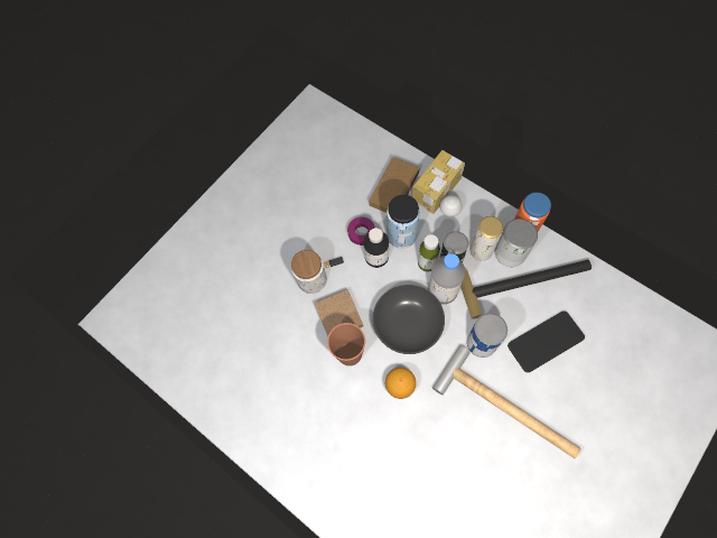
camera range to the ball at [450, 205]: 1.3 m
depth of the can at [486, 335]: 1.1 m
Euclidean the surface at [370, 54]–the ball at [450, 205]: 1.7 m
